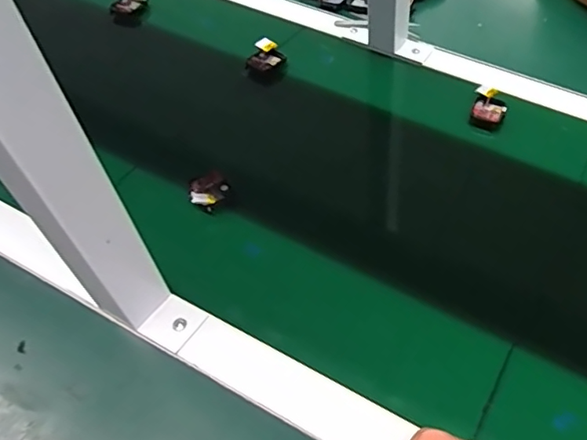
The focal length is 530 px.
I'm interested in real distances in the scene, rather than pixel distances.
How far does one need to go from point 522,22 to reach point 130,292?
2.039 ft

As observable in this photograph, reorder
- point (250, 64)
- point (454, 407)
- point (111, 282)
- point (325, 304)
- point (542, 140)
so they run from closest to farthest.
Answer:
point (454, 407), point (111, 282), point (325, 304), point (542, 140), point (250, 64)

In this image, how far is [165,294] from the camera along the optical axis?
1.523 feet

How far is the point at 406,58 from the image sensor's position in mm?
659

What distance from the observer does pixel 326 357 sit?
0.453 m

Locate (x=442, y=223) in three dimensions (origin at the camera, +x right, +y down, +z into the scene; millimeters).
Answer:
(271, 7, 933)

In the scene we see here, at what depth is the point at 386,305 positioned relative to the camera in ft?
1.543

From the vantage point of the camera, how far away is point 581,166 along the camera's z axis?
0.527 m

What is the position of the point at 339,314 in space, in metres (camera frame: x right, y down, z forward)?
(0.043, 0.083, 0.472)

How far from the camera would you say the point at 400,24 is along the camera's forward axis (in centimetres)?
63.8

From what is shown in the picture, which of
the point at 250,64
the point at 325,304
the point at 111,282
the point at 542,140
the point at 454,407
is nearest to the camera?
the point at 454,407

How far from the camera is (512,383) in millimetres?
389

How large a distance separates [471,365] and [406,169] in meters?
0.520

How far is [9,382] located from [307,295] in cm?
22.6

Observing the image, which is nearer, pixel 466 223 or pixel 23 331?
pixel 23 331

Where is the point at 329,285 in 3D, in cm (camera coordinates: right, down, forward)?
(3.5, 5.9, 48.7)

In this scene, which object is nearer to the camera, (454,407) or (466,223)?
(454,407)

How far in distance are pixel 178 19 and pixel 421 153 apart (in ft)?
1.363

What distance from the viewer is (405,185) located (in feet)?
2.963

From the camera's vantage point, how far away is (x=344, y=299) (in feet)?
1.570

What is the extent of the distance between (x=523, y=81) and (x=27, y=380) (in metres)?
0.567

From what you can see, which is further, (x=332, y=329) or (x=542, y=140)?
(x=542, y=140)

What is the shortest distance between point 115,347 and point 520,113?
1.541 ft
